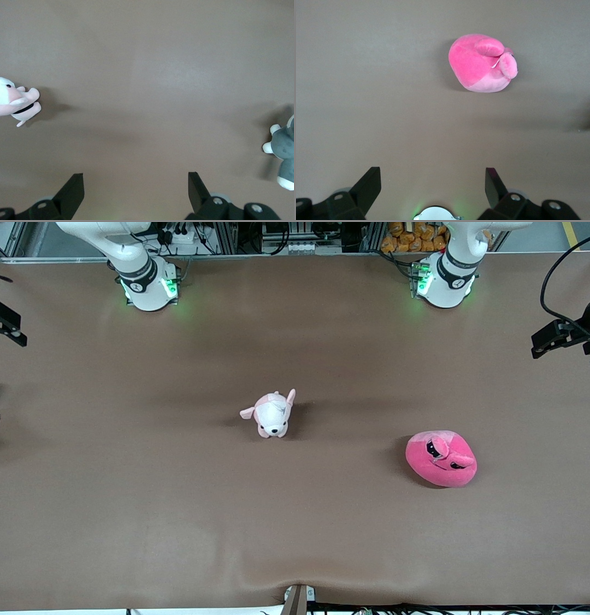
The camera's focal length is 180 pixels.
Is the pink toy at <482, 62> at a shallower depth than the spot at pixel <322, 195>?
A) No
B) Yes
B
How far does the pink toy at <482, 62> sit from the spot at pixel <374, 14>?
A) 4.1 inches
B) 14.7 inches
C) 7.8 inches
B
depth from camera for the spot at pixel <314, 210>
A) 9.8 inches
B) 3.9 inches
C) 6.2 inches
B
Could you check if the spot at pixel <374, 14> is closer to the camera than 40 inches?
A) No
B) Yes
B
When you look at this picture and think about how far things are from the camera, which would you say is nearer, the spot at pixel <418, 59> or the spot at pixel <487, 68>?
A) the spot at pixel <487, 68>
B) the spot at pixel <418, 59>
A
Estimate the distance that separates the spot at pixel <322, 195> and the spot at pixel <382, 46>.
A) 43.5 inches
B) 25.9 inches
B
Is the spot at pixel <362, 64> less than 44 inches away from where the picture was taken?
A) No
B) Yes
B
how far away is the spot at pixel <314, 210> from the spot at pixel <362, 64>
A) 3.8 inches
B) 21.9 inches
C) 12.2 inches
D) 6.8 inches
B
